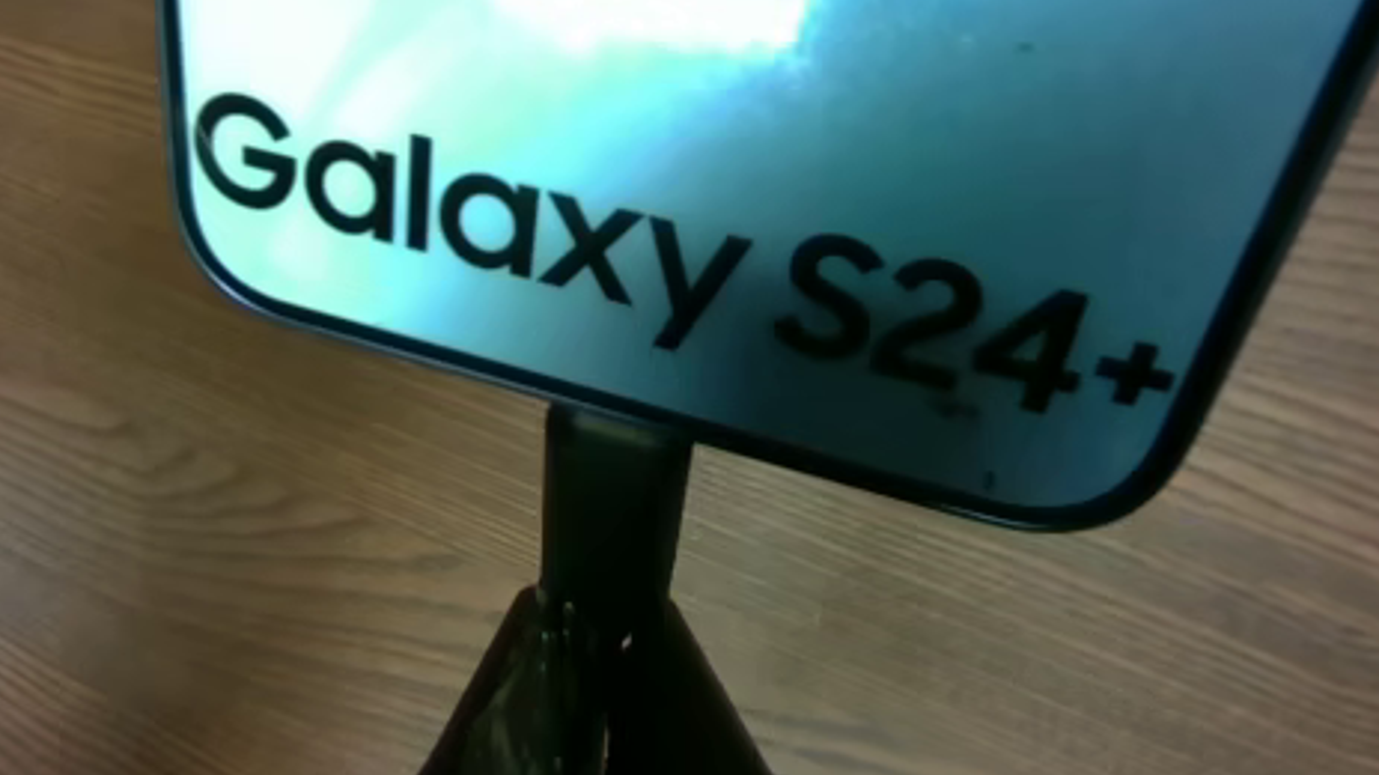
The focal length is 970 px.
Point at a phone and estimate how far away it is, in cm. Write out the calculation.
Position in the image: (766, 87)
Edges: (174, 141), (1335, 141)
Size in the image = 1335 - 174 = 1161 px
True size ≈ 7.2 cm
Distance from the camera = focal length * true size / size in the image = 970 * 7.2 / 1161 = 6.0 cm
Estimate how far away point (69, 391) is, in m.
0.47
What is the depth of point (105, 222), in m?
0.48
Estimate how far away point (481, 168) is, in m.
0.07
